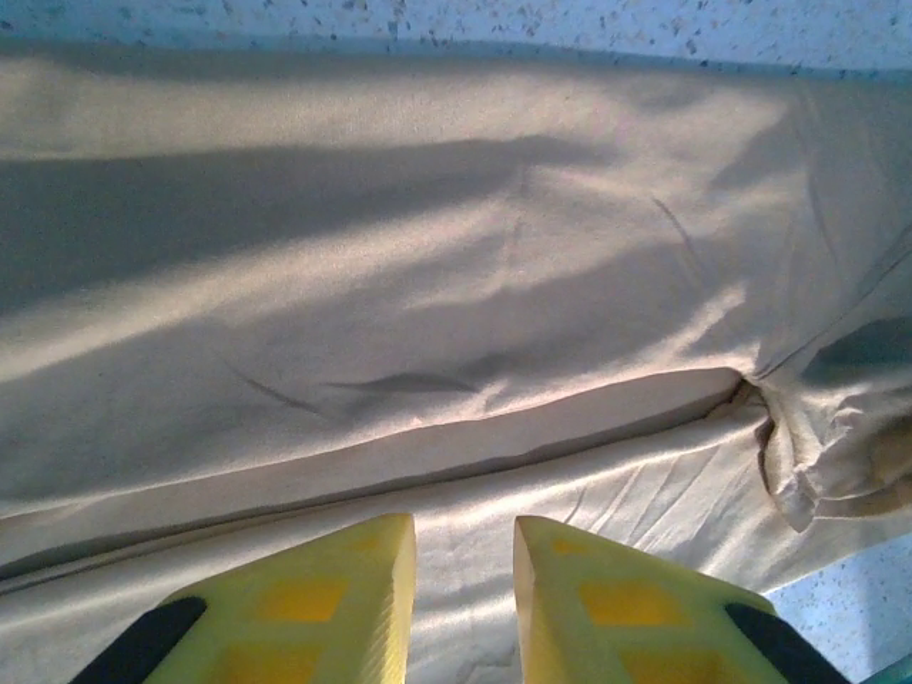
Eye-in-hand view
Prompt: Compute the distance along the gripper's forward axis from the finger tips to the tan cloth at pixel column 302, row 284.
[1] 24 centimeters
[2] 13 centimeters
[3] 7 centimeters
Response: 3

Prompt: Vertical misalignment, gripper frame, to the tan cloth: how much and which way? No need to be exact.
Response: up 2 centimeters

Prompt: What side-to-side motion aligns the claw with the tan cloth?
[1] left 4 centimeters
[2] right 4 centimeters
Response: 1

